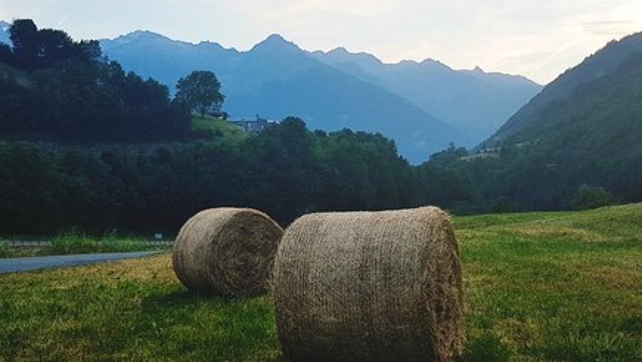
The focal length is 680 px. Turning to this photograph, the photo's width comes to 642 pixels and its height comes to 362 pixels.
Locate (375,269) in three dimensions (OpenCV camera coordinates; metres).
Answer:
(0.79, 1.28, 9.84)

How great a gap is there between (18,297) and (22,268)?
56.6 ft

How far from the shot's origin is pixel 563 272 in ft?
65.7

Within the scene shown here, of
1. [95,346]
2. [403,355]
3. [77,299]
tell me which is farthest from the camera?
[77,299]

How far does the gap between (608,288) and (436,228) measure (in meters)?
8.63

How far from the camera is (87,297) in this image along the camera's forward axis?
1732 centimetres

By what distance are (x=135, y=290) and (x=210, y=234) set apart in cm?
298

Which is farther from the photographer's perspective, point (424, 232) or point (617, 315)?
point (617, 315)

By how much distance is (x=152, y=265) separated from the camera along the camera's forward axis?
28.5 meters

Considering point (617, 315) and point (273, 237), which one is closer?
point (617, 315)

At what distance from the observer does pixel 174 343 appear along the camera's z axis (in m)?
11.6

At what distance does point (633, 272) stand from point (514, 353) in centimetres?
1132

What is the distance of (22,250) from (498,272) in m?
41.1

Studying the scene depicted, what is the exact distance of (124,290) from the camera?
742 inches

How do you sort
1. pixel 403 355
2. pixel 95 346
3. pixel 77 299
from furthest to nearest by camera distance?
pixel 77 299, pixel 95 346, pixel 403 355

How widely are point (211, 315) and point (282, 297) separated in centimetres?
443

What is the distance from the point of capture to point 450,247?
11062 millimetres

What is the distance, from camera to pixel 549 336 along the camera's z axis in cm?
1161

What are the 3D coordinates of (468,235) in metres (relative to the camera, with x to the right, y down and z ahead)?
(8.28, 3.07, 38.36)

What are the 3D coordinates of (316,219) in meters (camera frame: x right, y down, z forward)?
(-0.08, 0.63, 11.18)

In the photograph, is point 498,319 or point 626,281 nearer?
point 498,319

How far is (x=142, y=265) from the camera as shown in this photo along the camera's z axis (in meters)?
29.0

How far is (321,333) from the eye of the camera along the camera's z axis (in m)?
9.90
